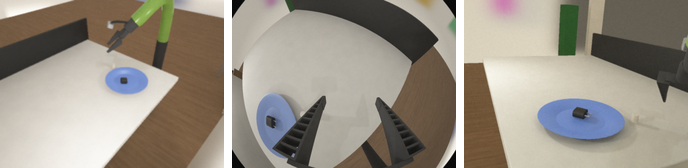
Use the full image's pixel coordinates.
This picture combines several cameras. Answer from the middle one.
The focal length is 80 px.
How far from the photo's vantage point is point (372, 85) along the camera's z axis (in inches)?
9.20

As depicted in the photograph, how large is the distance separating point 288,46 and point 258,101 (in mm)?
302

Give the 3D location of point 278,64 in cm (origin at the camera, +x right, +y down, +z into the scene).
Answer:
(-28.5, -8.3, 26.5)

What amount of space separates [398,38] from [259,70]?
0.707m

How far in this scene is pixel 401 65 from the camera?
0.258 m

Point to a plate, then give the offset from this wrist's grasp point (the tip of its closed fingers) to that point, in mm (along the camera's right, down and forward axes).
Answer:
(280, 115), offset (-226, 75, 52)

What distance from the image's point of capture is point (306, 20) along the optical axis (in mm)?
373

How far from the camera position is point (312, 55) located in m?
0.272

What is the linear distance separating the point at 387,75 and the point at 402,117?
1.187 meters

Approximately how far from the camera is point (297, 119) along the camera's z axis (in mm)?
202

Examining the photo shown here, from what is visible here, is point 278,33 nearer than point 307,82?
No

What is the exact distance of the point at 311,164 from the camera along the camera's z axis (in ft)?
0.495

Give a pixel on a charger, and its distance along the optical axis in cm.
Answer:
(270, 122), 16.8 cm

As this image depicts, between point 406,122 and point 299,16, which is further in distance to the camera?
point 406,122

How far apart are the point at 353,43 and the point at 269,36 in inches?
26.73

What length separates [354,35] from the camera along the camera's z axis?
0.994ft

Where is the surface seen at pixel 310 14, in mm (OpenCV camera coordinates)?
(-253, -520, 407)

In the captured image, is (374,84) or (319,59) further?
(319,59)

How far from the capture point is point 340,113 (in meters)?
0.210
